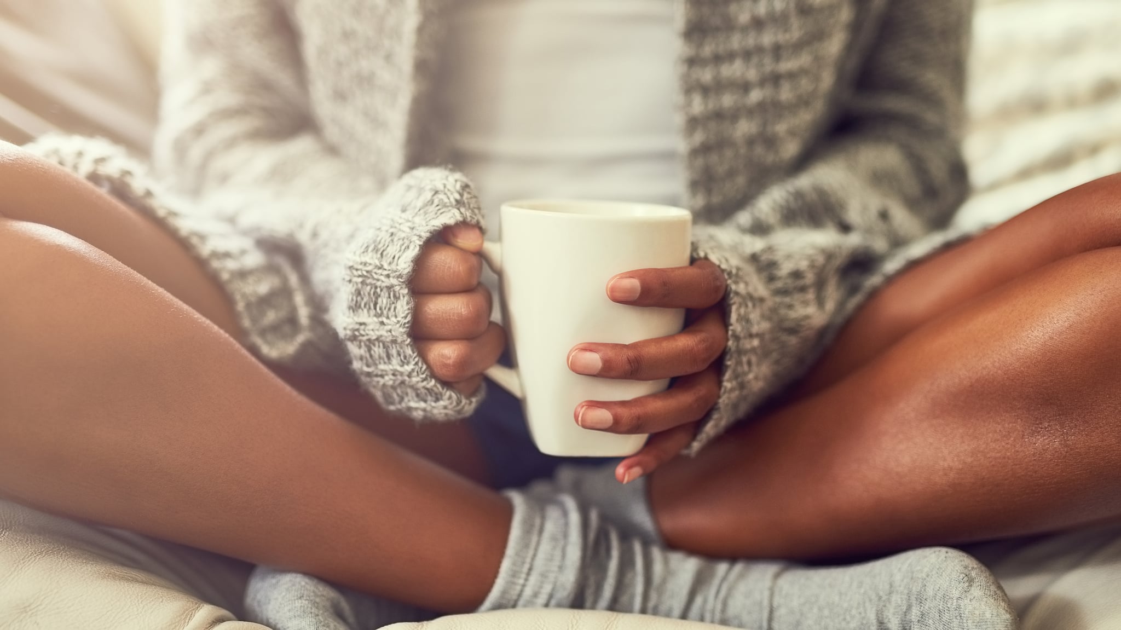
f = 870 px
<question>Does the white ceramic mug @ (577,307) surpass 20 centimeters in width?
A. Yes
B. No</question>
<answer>B</answer>
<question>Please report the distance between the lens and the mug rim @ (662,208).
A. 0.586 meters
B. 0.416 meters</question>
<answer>B</answer>
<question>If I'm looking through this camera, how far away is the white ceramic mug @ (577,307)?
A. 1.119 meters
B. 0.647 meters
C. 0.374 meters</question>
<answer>C</answer>
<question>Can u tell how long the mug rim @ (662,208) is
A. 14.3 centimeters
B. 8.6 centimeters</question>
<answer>B</answer>
